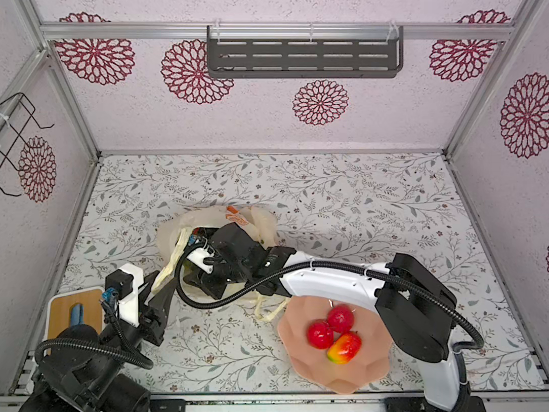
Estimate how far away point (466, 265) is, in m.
0.986
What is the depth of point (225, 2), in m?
0.906
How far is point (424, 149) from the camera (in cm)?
127.1
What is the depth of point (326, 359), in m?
0.821
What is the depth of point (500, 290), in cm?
94.5
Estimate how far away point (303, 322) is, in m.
0.853
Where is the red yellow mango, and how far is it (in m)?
(345, 347), 0.803 m
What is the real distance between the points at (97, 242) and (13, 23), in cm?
56.5
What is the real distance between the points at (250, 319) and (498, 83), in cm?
92.5
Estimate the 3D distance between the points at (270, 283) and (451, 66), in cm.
83.2
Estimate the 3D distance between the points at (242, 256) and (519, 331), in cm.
70.5
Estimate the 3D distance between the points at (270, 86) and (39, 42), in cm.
61.0
